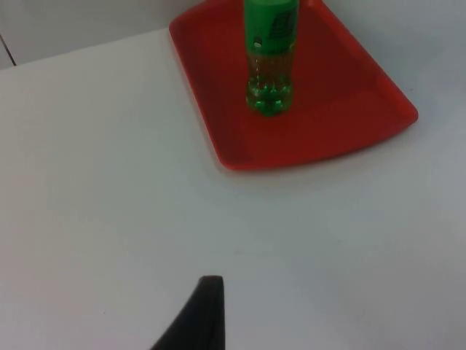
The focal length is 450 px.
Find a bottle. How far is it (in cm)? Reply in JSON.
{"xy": [271, 65], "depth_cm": 53.0}
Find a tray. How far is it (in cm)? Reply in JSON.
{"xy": [343, 95], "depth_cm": 60.5}
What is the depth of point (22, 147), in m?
0.58
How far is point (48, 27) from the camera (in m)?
0.66
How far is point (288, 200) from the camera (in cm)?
50.1
